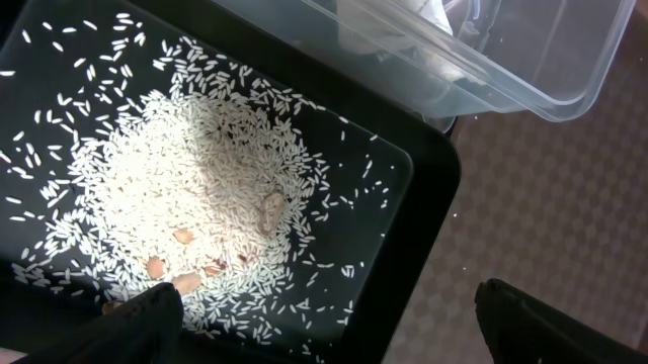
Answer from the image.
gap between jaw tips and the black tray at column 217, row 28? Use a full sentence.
From the end effector fingertips to the black tray at column 217, row 28 it is 16.1 centimetres.
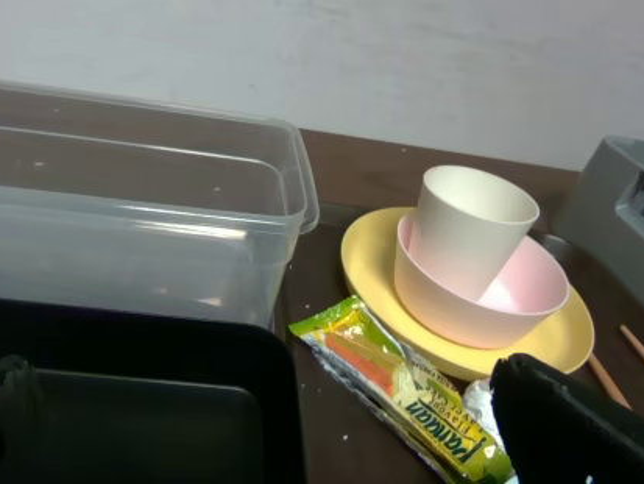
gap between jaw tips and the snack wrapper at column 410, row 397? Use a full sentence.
From the end effector fingertips to the snack wrapper at column 410, row 397 it is 23.2 centimetres.
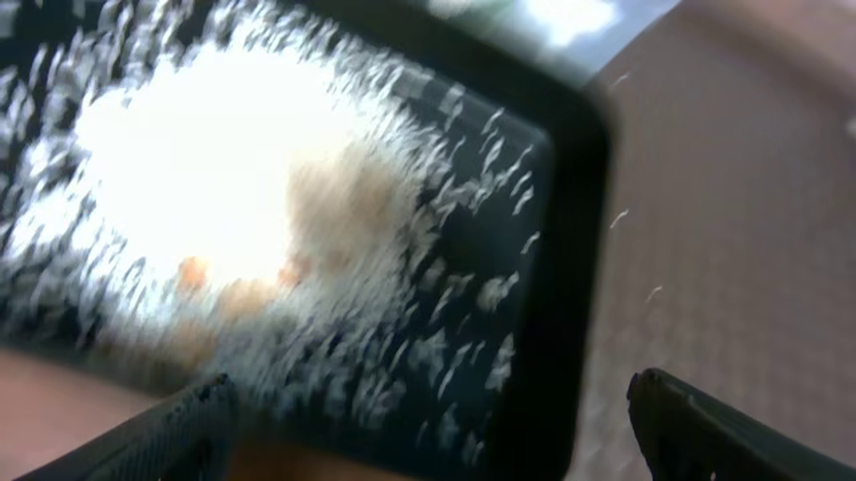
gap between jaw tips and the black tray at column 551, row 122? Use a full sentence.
From the end effector fingertips to the black tray at column 551, row 122 it is 17.9 centimetres.
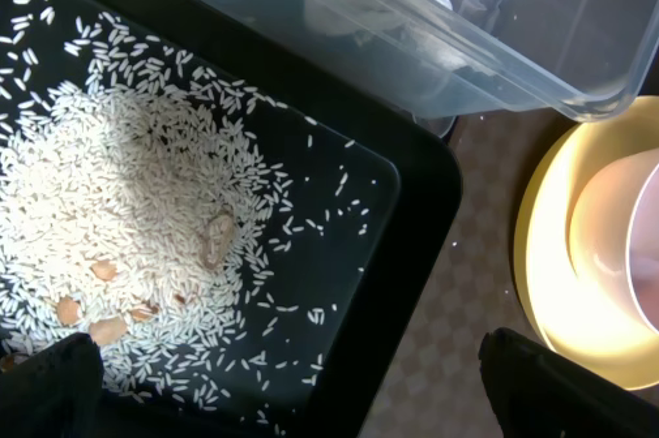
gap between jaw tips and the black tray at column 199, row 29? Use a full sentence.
From the end effector fingertips to the black tray at column 199, row 29 it is 15.0 centimetres.
